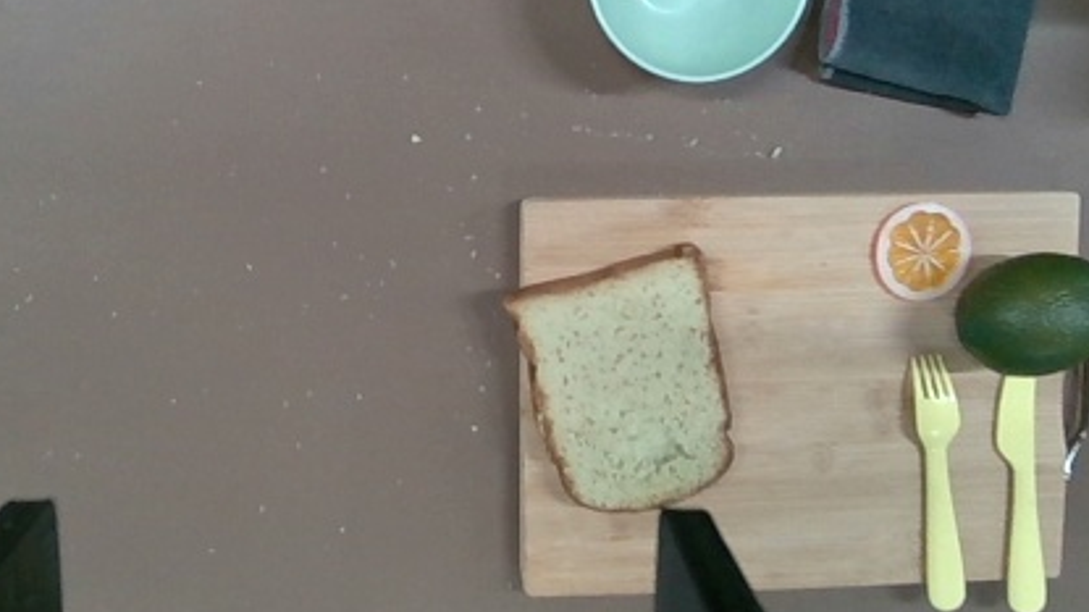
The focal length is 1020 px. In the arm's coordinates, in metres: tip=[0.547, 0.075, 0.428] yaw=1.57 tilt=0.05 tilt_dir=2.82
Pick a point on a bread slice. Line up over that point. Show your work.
Bread slice: pixel (617, 340)
Going straight down, the gripper lands at: (396, 217)
Offset right in the picture: about 0.123 m
Offset up in the picture: about -0.068 m
Picture right, in the arm's axes = (cos(yaw), sin(yaw)) = (cos(1.57), sin(1.57)) = (0.001, 1.000)
Picture up, in the arm's axes = (-sin(yaw), cos(yaw)) = (-1.000, 0.001)
Move = offset right * picture right + offset up * picture up = 0.123 * (0.001, 1.000) + (-0.068) * (-1.000, 0.001) = (0.068, 0.123) m
Target = tip + move = (0.547, 0.075) + (0.068, 0.123) = (0.615, 0.198) m
Length of the move = sqrt(0.068^2 + 0.123^2) = 0.141 m
Lined up already (within 0.02 m)? 0.141 >= 0.02, so no
